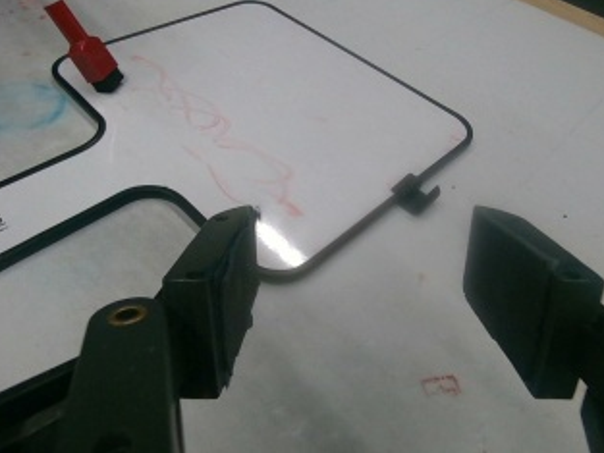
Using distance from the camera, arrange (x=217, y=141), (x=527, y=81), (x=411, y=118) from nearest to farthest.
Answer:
(x=217, y=141), (x=411, y=118), (x=527, y=81)

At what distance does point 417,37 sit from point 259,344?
262mm

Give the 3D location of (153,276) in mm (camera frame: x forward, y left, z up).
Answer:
(171, 59, -20)

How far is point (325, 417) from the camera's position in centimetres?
14.1

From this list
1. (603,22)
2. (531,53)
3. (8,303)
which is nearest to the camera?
(8,303)

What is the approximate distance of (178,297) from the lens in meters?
0.073

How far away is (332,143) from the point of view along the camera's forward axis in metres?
0.223

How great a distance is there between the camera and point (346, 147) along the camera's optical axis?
22.2 cm

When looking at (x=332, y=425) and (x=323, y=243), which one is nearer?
(x=332, y=425)

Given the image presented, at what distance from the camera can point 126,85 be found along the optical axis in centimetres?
24.2

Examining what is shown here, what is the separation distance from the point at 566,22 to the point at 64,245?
413mm

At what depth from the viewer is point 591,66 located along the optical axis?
303 millimetres

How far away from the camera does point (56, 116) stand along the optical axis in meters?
0.228

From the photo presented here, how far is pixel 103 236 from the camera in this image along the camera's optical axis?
18.1 centimetres

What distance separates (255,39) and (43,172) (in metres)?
0.159

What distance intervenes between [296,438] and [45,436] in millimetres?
91

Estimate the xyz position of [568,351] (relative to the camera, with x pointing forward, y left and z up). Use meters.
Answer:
(0.074, -0.049, -0.023)

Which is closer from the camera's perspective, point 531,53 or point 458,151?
point 458,151

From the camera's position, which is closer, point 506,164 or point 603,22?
point 506,164

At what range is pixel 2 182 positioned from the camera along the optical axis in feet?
0.630

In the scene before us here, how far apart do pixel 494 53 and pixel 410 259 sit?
8.38 inches

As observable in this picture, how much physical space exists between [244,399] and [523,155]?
199mm

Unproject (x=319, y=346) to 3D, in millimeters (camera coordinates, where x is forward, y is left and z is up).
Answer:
(157, -7, -45)
